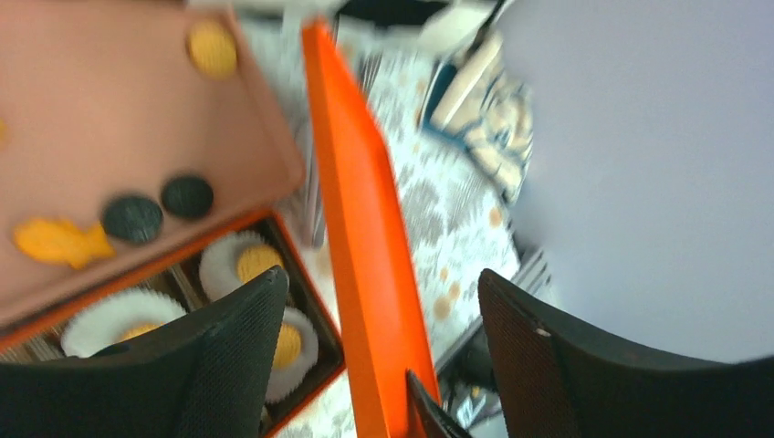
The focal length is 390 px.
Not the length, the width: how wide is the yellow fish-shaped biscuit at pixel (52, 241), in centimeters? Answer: Side to side, the width of the yellow fish-shaped biscuit at pixel (52, 241) is about 3.3 cm.
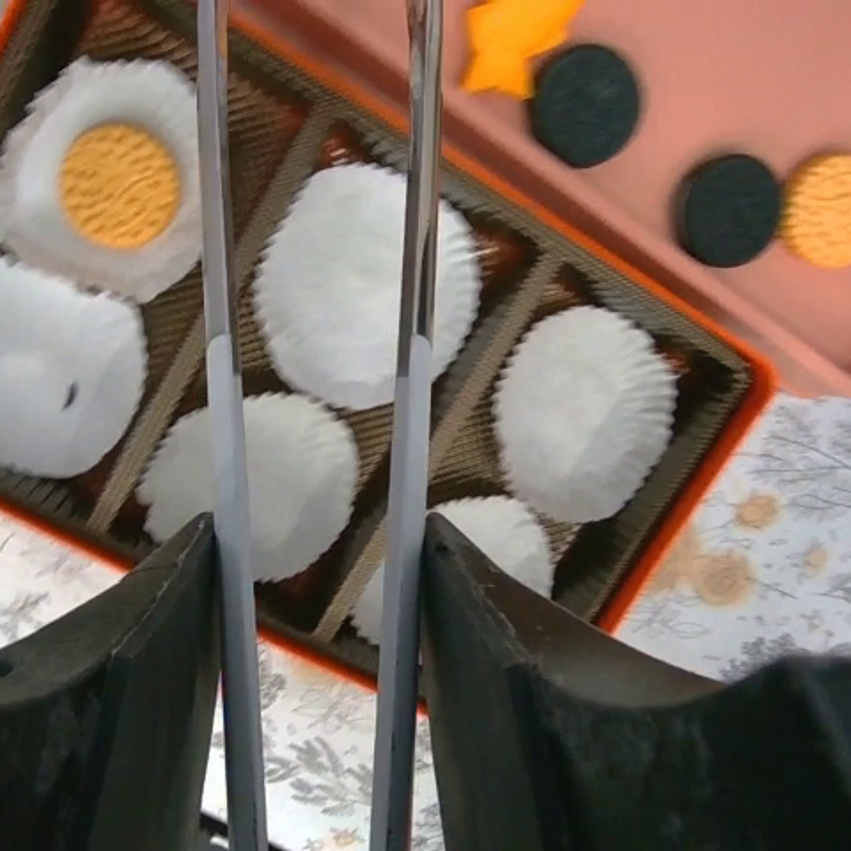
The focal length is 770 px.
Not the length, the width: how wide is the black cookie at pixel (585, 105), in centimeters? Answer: Side to side, the width of the black cookie at pixel (585, 105) is about 4.6 cm.
